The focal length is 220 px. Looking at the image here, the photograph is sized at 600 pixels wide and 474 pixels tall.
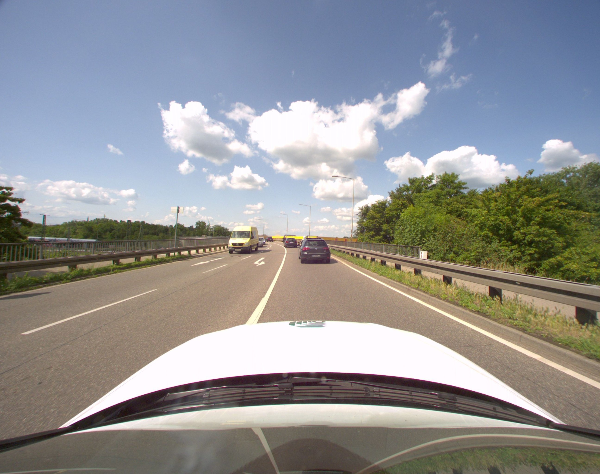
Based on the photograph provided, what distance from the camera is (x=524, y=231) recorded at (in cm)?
1094

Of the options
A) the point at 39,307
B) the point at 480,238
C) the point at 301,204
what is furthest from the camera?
the point at 301,204

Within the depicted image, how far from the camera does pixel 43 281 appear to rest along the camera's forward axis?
7.17m

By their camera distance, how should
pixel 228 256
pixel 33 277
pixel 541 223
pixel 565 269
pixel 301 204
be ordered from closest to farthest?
1. pixel 33 277
2. pixel 565 269
3. pixel 541 223
4. pixel 228 256
5. pixel 301 204

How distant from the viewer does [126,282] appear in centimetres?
772

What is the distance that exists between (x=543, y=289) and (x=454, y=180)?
2476 cm

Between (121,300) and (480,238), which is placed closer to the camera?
(121,300)

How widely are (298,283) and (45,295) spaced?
6.96 m

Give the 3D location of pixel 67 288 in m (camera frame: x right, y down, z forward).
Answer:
(-7.20, 1.59, 6.83)

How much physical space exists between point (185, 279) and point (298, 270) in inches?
181

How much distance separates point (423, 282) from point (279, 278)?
4732 millimetres

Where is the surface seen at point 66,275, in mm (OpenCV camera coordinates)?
(-8281, 1381, 7807)

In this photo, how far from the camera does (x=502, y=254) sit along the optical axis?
11183mm

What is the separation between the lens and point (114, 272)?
9523mm

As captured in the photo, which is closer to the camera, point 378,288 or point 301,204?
point 378,288

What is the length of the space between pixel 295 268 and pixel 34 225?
15495mm

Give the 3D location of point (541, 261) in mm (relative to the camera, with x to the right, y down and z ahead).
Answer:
(10995, 1191, 10424)

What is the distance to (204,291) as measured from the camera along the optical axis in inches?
245

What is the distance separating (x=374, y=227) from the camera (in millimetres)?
24207

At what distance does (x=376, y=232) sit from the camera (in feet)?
80.0

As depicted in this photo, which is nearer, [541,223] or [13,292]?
[13,292]

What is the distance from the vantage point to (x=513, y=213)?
12.1 metres

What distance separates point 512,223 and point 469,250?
359 centimetres
